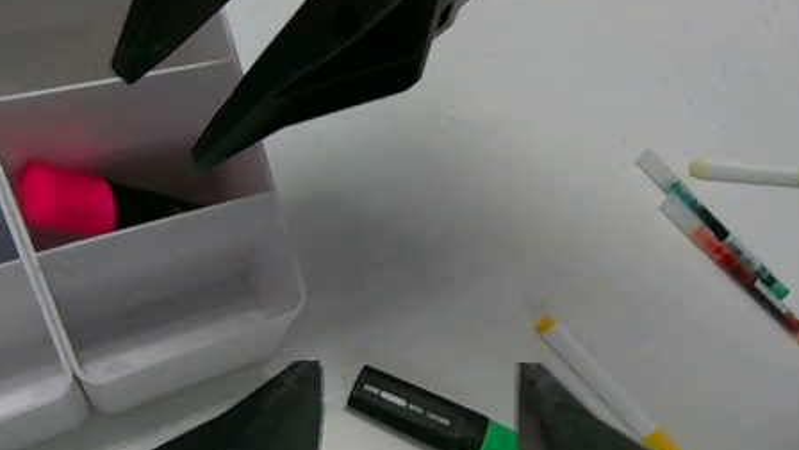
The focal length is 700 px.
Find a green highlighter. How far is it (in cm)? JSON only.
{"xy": [412, 411], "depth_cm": 36.1}
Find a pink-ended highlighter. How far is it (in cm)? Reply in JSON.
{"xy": [65, 200], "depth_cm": 27.8}
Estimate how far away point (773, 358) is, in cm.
47.1
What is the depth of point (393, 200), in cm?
41.5
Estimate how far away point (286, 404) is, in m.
0.117
